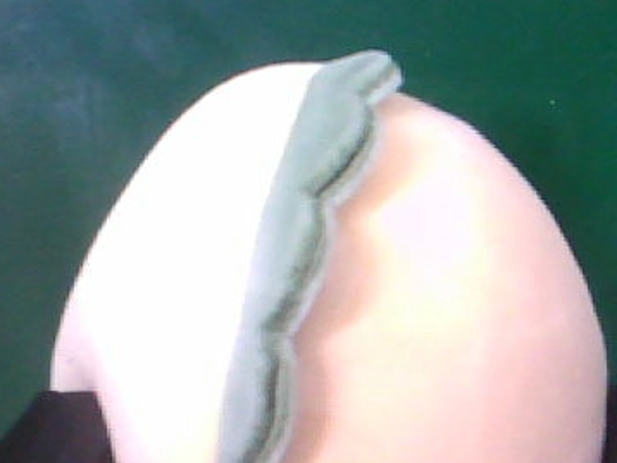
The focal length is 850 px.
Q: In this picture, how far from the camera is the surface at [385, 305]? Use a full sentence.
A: The camera sees the surface at [385, 305] at a depth of 93 millimeters.
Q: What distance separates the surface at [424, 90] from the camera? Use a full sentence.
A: In camera coordinates, the surface at [424, 90] has a depth of 157 millimeters.
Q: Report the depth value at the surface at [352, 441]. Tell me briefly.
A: The depth of the surface at [352, 441] is 90 millimeters.
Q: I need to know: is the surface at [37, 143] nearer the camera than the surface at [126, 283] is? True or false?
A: False.
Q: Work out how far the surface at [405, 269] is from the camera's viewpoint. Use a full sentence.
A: The picture puts the surface at [405, 269] at a depth of 95 millimeters.
